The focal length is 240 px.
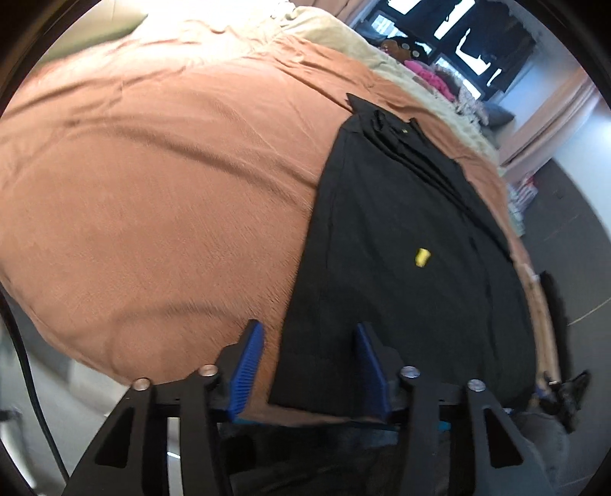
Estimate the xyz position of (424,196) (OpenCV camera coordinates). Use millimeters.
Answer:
(160, -93, 280)

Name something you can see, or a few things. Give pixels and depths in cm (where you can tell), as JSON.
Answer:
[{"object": "small yellow tag", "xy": [421, 256], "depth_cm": 19.1}, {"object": "orange bedspread", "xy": [171, 190], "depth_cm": 12.3}, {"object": "cream blanket", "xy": [337, 33]}, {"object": "large black garment", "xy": [401, 243], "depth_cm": 18.5}]

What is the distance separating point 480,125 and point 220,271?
2.250 m

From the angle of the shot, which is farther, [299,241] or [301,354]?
[299,241]

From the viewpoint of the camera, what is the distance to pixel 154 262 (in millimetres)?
101

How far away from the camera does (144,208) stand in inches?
4.29

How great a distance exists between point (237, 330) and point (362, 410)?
0.249 feet

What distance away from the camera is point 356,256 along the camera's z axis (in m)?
0.152

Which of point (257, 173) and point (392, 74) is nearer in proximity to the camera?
point (257, 173)

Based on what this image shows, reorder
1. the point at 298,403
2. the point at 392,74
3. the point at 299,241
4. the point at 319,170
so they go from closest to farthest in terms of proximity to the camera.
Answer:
1. the point at 298,403
2. the point at 299,241
3. the point at 319,170
4. the point at 392,74

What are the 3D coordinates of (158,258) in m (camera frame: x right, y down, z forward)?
(-0.076, -0.003, 0.102)

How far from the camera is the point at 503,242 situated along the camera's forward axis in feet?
1.366

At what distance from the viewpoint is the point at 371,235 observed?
0.170 m

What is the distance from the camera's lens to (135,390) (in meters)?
0.054

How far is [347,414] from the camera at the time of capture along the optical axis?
0.099 meters

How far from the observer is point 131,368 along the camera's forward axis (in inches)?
2.91

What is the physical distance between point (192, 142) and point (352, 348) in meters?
0.183

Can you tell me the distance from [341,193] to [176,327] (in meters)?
0.152
